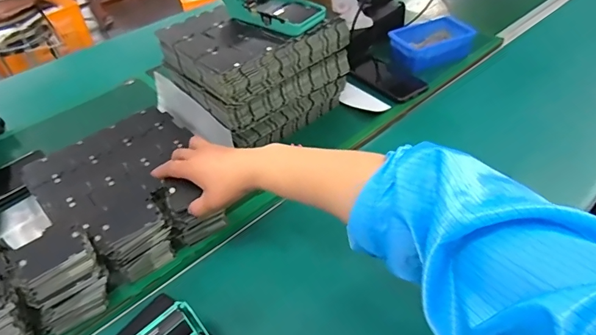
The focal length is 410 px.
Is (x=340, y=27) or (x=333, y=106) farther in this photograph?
(x=333, y=106)

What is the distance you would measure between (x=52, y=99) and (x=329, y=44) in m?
0.806

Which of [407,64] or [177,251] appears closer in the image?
[177,251]

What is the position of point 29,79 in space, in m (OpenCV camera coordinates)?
(-0.683, -0.223, 1.008)

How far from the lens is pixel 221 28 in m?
0.627

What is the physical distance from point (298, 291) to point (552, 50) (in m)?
0.863

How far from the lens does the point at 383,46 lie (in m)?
0.871

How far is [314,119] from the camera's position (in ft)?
2.399

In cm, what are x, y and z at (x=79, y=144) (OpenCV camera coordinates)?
(-35.7, -3.8, 65.2)

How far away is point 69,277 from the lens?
409mm

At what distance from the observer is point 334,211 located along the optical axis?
410 millimetres

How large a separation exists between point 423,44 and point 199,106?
492mm

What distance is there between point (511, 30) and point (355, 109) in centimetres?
54.7

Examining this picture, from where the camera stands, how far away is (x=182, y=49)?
0.587 metres

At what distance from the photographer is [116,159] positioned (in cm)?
61.8

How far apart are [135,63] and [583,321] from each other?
1.307 meters

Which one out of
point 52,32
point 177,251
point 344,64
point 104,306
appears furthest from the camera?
point 52,32

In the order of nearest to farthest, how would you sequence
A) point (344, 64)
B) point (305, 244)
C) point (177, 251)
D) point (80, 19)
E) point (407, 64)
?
point (177, 251)
point (305, 244)
point (344, 64)
point (407, 64)
point (80, 19)

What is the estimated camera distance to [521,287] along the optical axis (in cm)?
26.2

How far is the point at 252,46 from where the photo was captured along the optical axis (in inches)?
22.67

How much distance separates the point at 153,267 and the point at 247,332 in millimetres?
149

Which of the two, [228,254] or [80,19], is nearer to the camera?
[228,254]

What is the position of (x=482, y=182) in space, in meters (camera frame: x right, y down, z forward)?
(0.141, 0.012, 0.319)
